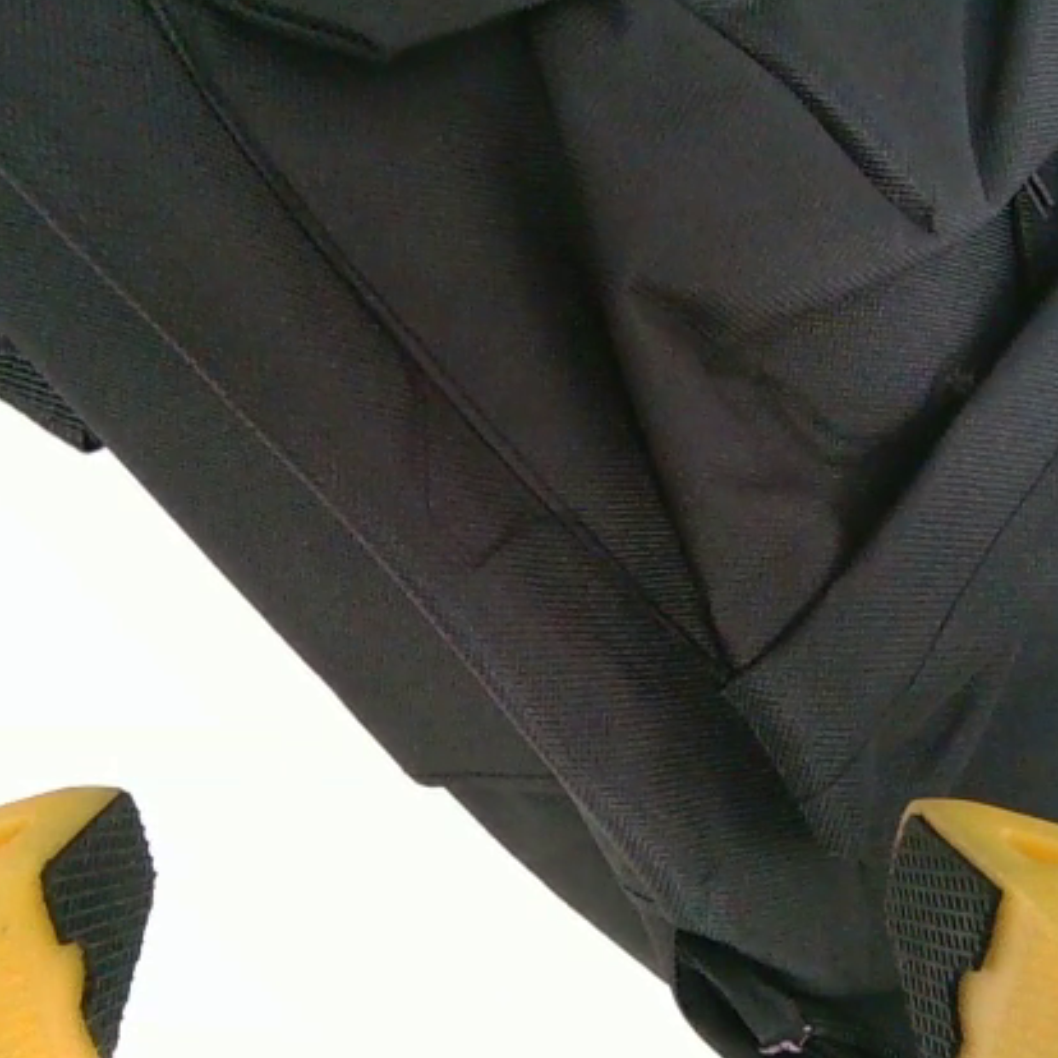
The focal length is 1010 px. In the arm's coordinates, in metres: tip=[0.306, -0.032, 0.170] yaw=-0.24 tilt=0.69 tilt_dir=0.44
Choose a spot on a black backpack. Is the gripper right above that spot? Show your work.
Black backpack: pixel (727, 323)
Going straight down, the gripper lands at: (139, 601)
Error right in the image ~ 0.067 m
Error up in the image ~ 0.057 m
Image right, in the arm's axes = (cos(yaw), sin(yaw)) = (cos(-0.24), sin(-0.24)) = (0.971, -0.238)
Image up, in the arm's axes = (-sin(yaw), cos(yaw)) = (0.238, 0.971)
Move = error right * image right + error up * image up = 0.067 * (0.971, -0.238) + 0.057 * (0.238, 0.971) = (0.079, 0.039) m
Target = tip + move = (0.306, -0.032) + (0.079, 0.039) = (0.385, 0.007) m
Length of the move = sqrt(0.079**2 + 0.039**2) = 0.088 m
Lined up (within 0.02 m)? 0.088 >= 0.02, so no
